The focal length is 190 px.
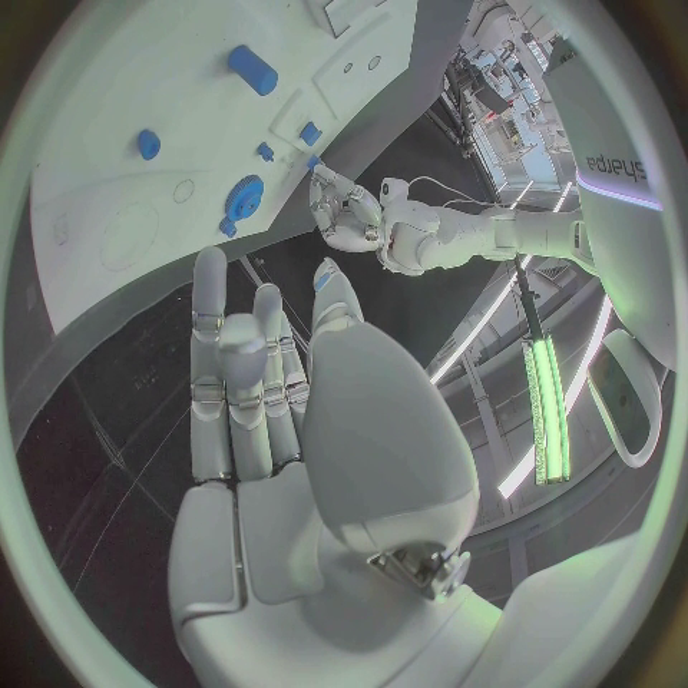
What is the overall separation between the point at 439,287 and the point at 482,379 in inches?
77.96

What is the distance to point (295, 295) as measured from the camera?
1.033 meters

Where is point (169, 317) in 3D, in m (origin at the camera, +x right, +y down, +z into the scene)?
(-0.660, -0.082, 0.587)

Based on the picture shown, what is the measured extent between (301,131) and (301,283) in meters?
0.839

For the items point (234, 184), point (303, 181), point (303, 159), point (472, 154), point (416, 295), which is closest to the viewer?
point (234, 184)

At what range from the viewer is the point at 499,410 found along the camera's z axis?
6.825ft

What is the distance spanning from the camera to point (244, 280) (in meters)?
0.845

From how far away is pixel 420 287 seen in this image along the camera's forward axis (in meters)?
1.190

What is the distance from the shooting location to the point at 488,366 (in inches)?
94.35

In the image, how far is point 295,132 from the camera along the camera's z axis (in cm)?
19.1

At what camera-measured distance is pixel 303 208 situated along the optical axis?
19.16 inches

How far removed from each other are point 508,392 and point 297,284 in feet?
9.534

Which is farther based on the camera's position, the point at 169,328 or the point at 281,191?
the point at 169,328

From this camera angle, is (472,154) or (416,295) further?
(416,295)

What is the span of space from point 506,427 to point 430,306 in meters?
2.251

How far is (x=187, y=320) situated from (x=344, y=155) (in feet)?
2.457

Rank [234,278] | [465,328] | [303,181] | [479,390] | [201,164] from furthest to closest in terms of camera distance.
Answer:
[465,328] → [479,390] → [234,278] → [303,181] → [201,164]

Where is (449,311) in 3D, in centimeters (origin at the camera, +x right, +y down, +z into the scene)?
(82.5, -18.7, 128.2)

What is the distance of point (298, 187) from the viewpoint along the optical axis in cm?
35.4

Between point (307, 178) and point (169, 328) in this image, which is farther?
point (169, 328)

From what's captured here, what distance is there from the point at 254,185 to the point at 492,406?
306.0cm

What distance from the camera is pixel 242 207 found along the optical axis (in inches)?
8.56

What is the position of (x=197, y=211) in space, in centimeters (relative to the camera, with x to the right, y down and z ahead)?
(-16.4, -12.3, 16.9)
